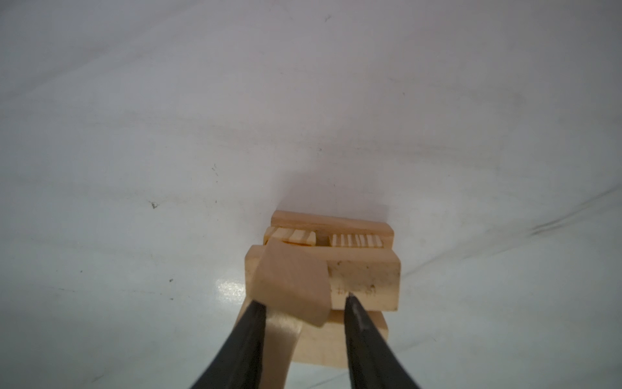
Give the horizontal offset in the image from the fingertips to the tan block at (x=363, y=270). Give it in centimeters. Answer in a sentence.
Taken left-right from the claw, the tan block at (x=363, y=270) is located 3.0 cm to the right.
Side of the wood block at (x=327, y=226) with respect to the end effector: left or right? Answer in a sentence.
For alignment with the wood block at (x=327, y=226), the direction of travel is right.
How far in front of the tool tip does the wood block at (x=327, y=226) sit along the approach axis, ignoring sideways offset? Give it in centimeters. Answer in a sentence.
Along the tool axis, the wood block at (x=327, y=226) sits beyond the tool tip by 4.6 cm.
